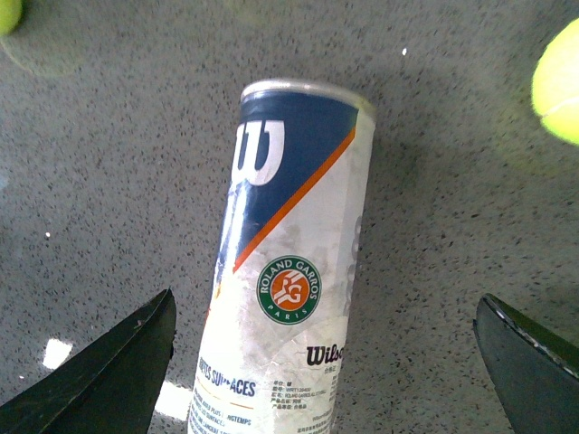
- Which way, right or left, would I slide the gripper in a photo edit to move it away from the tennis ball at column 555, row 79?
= left
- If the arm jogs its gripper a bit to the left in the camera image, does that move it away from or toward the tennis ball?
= away from
